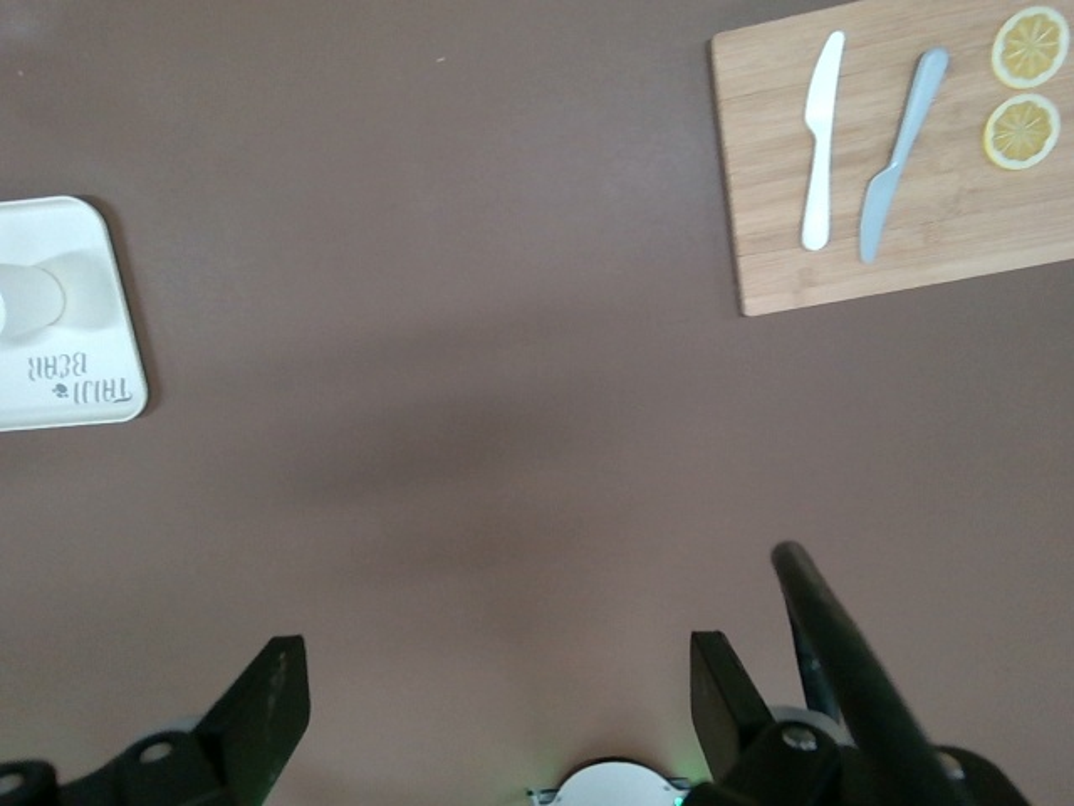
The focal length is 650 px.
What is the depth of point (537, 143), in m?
0.57
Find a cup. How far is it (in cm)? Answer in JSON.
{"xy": [31, 294], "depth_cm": 62.3}
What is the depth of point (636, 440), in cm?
63.8
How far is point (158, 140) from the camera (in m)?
0.59
